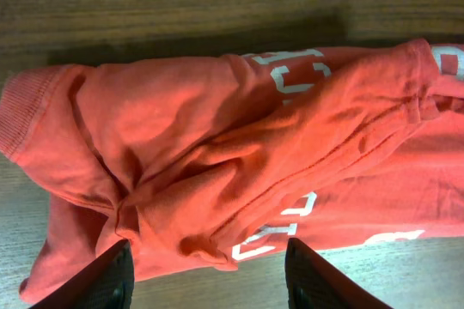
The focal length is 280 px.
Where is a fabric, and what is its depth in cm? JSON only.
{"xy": [202, 157], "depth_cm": 15.7}
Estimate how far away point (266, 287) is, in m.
0.231
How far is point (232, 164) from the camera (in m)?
0.159
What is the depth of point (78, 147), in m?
0.154
